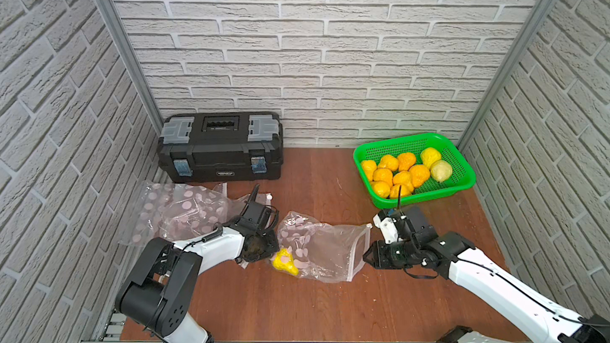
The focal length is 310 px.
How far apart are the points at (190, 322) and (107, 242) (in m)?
0.470
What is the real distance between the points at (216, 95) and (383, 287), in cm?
83.9
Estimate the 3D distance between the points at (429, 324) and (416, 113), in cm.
72.5
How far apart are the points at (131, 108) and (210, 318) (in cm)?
70.1
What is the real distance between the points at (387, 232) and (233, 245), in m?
0.373
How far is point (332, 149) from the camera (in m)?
1.218
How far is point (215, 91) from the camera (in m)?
1.073
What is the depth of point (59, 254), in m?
0.699
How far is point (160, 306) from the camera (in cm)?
45.5
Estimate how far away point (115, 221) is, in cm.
91.5
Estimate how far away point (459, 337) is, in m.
0.659
